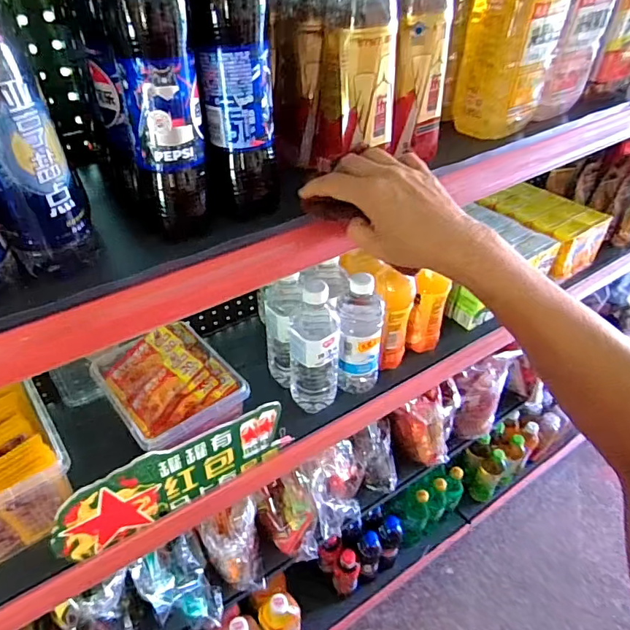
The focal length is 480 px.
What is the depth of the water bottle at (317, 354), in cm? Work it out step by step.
Edges: (314, 278), (314, 413)
Real size ~ 18.8 cm
Size in pixels = 413 - 278 = 135 px
Depth = focal length * real size / size in pixels = 480 * 18.8 / 135 = 66.8 cm
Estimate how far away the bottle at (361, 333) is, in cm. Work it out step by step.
Edges: (360, 272), (362, 393)
Real size ~ 17.5 cm
Size in pixels = sqrt((362 - 360)**2 + (393 - 272)**2) = 121 px
Depth = focal length * real size / size in pixels = 480 * 17.5 / 121 = 69.4 cm
